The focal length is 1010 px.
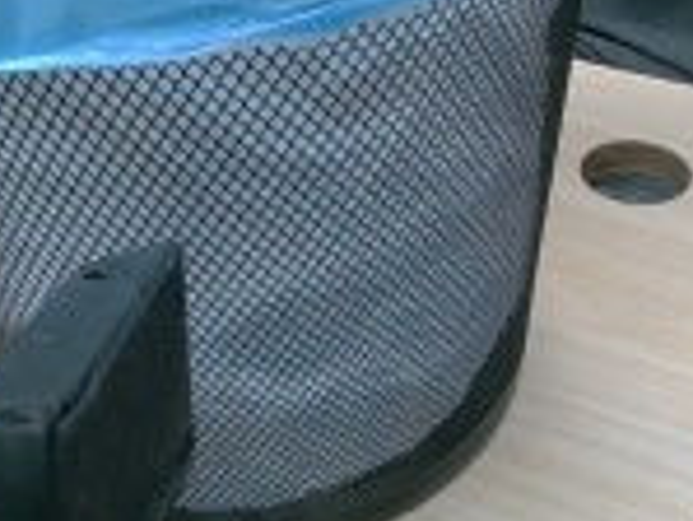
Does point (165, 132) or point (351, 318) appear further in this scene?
point (351, 318)

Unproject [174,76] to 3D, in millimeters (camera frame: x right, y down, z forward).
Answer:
(-33, -36, 198)

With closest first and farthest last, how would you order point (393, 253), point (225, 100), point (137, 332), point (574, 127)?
point (137, 332)
point (225, 100)
point (393, 253)
point (574, 127)

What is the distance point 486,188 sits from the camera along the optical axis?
0.866 ft

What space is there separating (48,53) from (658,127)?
1.240 feet

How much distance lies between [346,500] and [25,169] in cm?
14.7

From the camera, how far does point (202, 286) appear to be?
9.60 inches

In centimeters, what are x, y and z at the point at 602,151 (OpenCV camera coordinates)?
(12.2, -5.2, 47.7)

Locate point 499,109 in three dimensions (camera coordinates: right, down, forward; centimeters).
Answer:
(3.8, -3.8, 25.0)

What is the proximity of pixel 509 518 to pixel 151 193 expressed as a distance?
0.169 m

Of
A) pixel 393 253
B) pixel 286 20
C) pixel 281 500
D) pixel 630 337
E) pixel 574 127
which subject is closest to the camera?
pixel 286 20

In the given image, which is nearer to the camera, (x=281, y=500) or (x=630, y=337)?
(x=281, y=500)

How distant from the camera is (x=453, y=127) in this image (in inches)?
9.38

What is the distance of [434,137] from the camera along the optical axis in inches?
9.26

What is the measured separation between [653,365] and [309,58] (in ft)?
0.722

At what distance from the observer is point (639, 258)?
41.5 cm

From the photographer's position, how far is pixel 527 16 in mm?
240

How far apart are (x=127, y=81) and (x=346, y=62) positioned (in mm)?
43

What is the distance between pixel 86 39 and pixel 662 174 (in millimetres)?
351

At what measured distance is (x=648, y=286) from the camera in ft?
1.317

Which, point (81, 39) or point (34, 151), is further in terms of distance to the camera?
point (34, 151)

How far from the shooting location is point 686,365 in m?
0.367

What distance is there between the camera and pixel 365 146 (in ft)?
0.736
